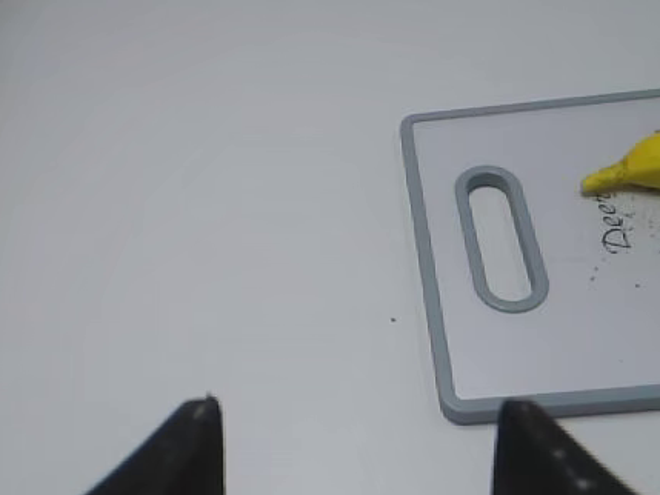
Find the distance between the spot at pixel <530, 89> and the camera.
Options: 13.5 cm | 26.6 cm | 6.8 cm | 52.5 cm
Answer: 52.5 cm
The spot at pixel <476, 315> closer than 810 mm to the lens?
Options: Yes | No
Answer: Yes
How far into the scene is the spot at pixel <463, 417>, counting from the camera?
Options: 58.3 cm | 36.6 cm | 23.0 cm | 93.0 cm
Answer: 36.6 cm
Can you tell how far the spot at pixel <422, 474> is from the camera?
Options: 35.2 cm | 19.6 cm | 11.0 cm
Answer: 35.2 cm
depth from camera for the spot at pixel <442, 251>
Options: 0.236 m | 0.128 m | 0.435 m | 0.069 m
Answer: 0.435 m
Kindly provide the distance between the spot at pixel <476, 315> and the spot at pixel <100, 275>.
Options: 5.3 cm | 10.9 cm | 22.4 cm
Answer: 22.4 cm
